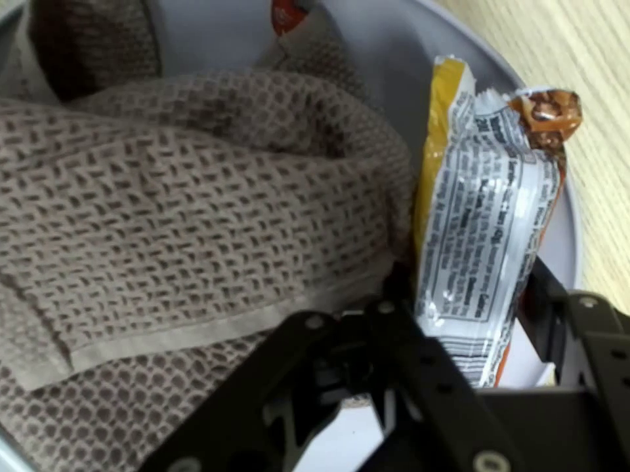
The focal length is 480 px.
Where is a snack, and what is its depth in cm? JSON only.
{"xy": [494, 155], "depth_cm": 12.5}
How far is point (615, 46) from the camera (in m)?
0.176
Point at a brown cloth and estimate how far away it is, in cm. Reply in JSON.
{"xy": [179, 207], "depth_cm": 13.1}
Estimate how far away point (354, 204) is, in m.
0.134
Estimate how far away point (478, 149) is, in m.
0.126
